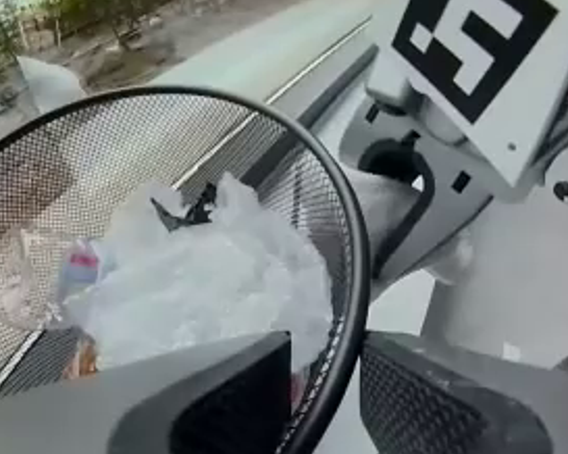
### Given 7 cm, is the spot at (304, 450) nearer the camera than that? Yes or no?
No.

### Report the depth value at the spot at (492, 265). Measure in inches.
29.8 in.

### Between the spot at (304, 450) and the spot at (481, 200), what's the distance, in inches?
5.1 in.

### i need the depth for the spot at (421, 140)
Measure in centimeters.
14.7 cm.

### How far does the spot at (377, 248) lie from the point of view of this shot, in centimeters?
19.8 cm.

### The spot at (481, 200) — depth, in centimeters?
13.4 cm.

